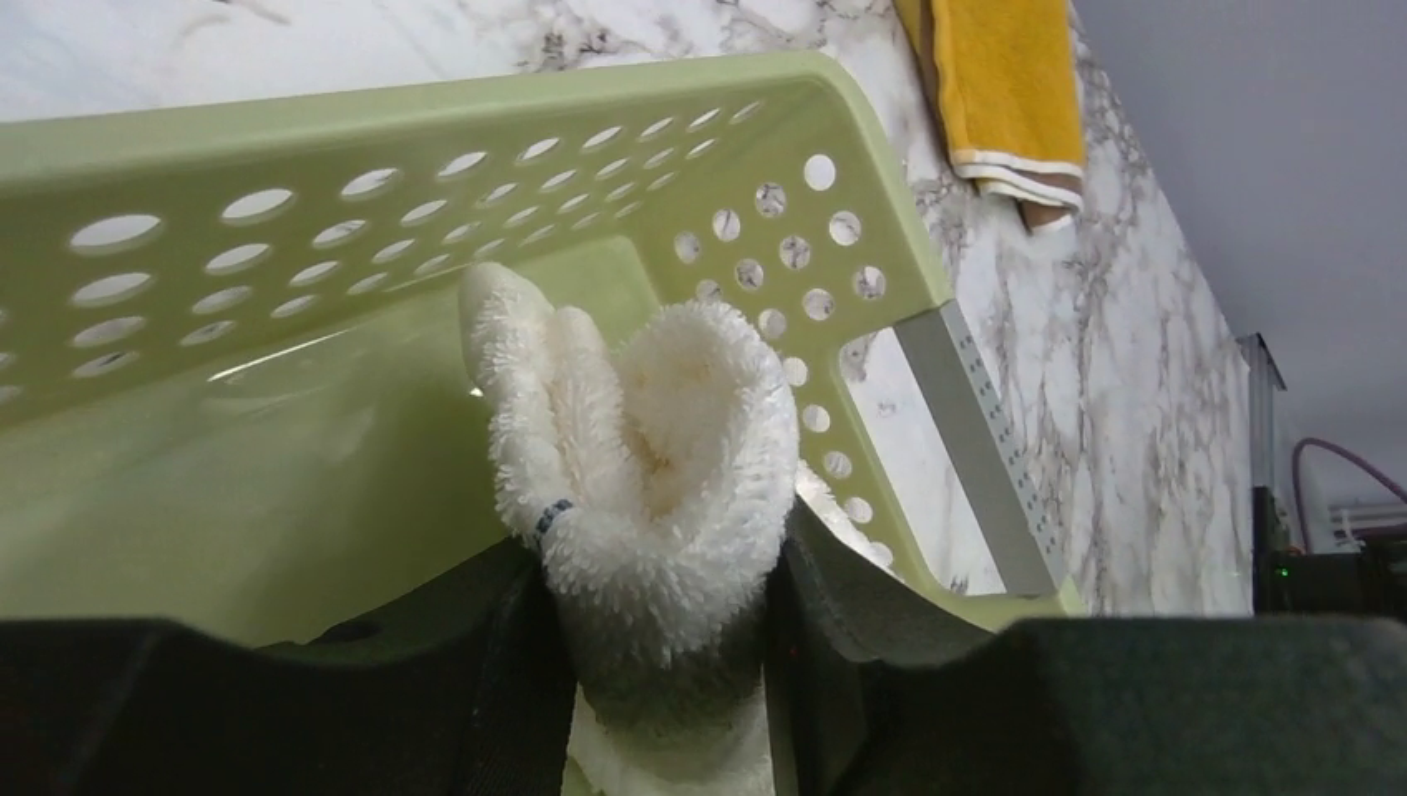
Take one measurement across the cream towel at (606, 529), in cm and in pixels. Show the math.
True size ≈ 3.9 cm
Edges: (508, 529), (783, 529)
Size in pixels = 783 - 508 = 275 px
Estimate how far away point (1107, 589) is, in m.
0.403
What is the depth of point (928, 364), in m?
0.175
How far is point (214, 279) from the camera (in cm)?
10.9
